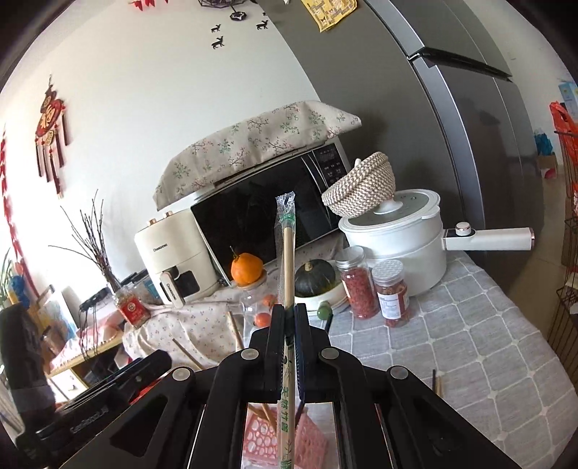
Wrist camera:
What distance is pixel x=464, y=143 from the camera at, in cm? Tell me briefly.
34.3 cm from the camera.

Could you estimate how far pixel x=191, y=298 is from the camera, in cm? Tell me briefly.
I'd estimate 65.8 cm.

What's the range from the camera to pixel x=287, y=226, in cm? Tell me briefly.
It's 14.1 cm away.

Check whether pixel x=476, y=246 lies at a greater depth than pixel x=203, y=106.
no

